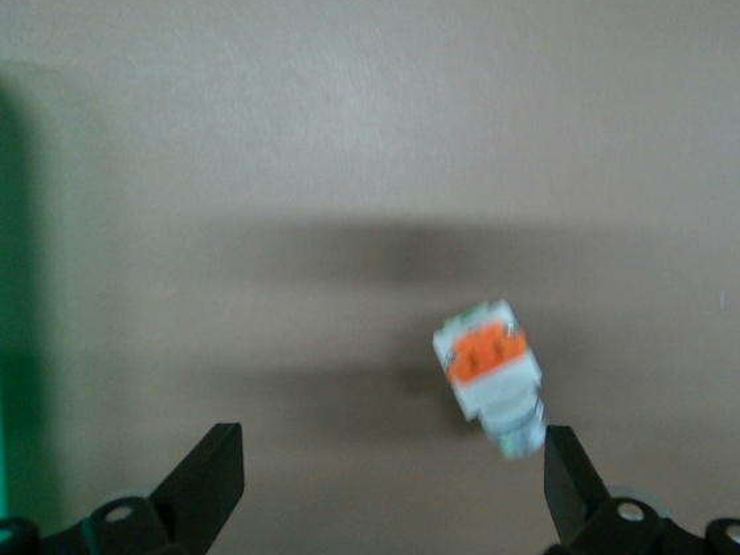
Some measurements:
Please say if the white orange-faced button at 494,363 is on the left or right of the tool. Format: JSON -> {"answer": "right"}
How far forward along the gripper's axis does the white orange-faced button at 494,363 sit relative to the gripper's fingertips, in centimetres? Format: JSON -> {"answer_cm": 6.2}
